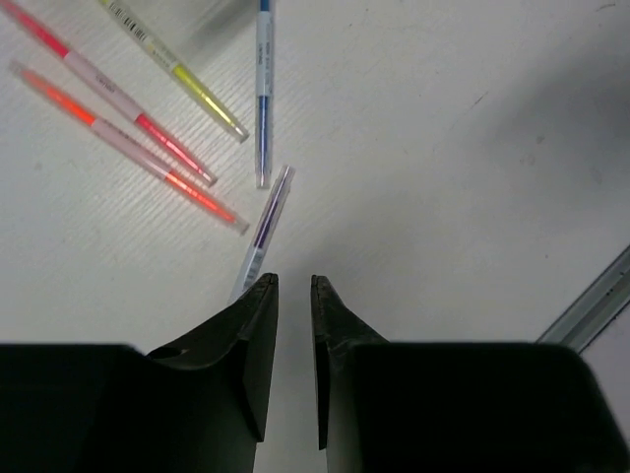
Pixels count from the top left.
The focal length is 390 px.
What depth does the camera see the surface at (76, 249) at? I need it in cm. Reply in plain English. -> About 22.4 cm.
Along the viewing direction, how far away is the surface at (591, 64)? I need it in cm. Reply in plain English. -> I'd say 26.7 cm.
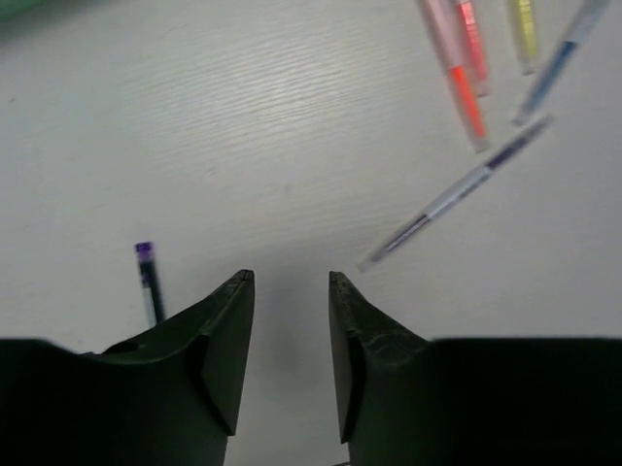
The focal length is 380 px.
What depth does the camera see the surface at (421, 198) at? I need it in cm. Reply in plain English. -> About 24.9 cm.
Along the viewing direction, how far away is the surface at (231, 202)? I need it in cm. Reply in plain English. -> I'd say 24.4 cm.
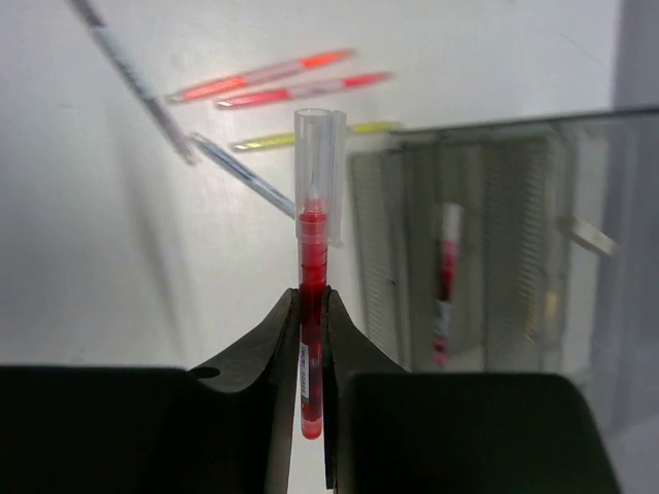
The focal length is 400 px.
What depth does the camera see the surface at (180, 96) at? I need it in cm. Reply in plain English. -> About 28.7 cm.
Along the viewing direction, how far away is the surface at (488, 32)? I need it in cm. Reply in plain English. -> I'd say 39.1 cm.
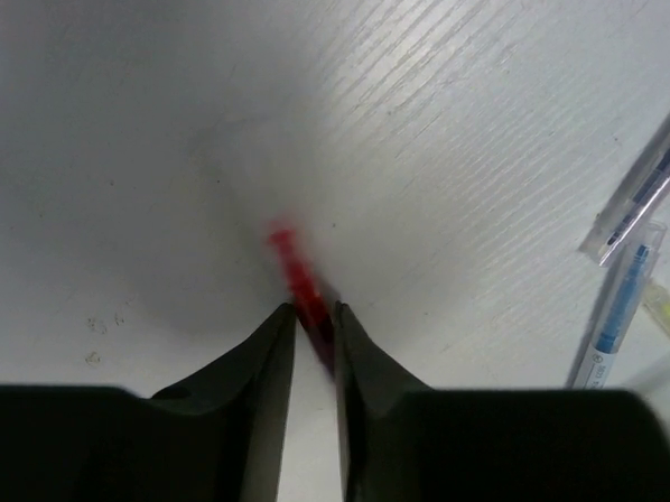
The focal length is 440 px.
What depth does the camera see the surface at (169, 235) at? I need it in cm. Reply in plain English. -> About 13.0 cm.
Along the viewing direction, how far away is the surface at (256, 491)? I need it in cm. Reply in plain English. -> I'd say 7.4 cm.
